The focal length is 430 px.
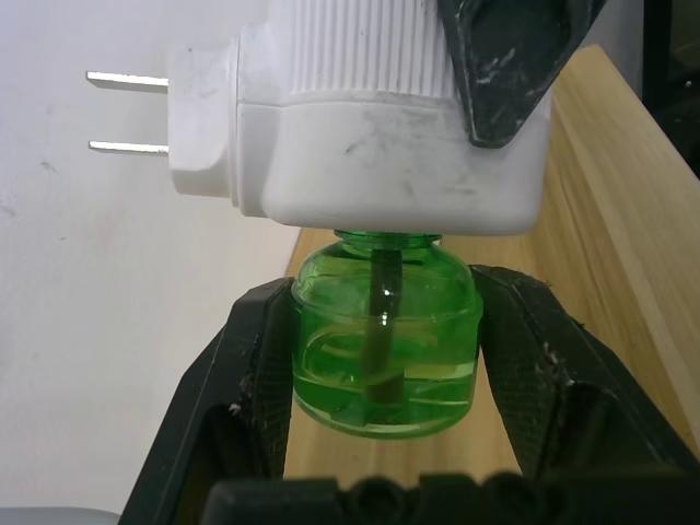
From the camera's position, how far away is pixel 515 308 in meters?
0.076

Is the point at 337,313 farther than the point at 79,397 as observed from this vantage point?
No

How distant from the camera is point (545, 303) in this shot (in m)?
0.077

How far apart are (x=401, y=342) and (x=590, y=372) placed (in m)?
0.033

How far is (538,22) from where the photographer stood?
61mm

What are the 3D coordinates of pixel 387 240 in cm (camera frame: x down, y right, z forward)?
(-0.4, 0.7, 8.4)

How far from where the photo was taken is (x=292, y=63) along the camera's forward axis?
2.58 inches

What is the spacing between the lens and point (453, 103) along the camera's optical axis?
0.064 metres

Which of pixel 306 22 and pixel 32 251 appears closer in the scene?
pixel 306 22

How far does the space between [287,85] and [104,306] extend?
0.281 metres

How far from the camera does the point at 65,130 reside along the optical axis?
0.923 feet

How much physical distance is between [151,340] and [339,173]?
0.302 metres

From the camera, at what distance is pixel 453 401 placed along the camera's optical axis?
0.293 feet

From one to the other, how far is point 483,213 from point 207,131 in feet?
0.153

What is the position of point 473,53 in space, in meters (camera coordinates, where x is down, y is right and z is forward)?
(-0.030, 0.017, 0.061)

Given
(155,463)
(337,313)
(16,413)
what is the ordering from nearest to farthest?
(155,463), (337,313), (16,413)

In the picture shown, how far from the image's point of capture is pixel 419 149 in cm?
6.5

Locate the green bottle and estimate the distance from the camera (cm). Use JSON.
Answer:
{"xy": [384, 340], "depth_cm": 8.5}
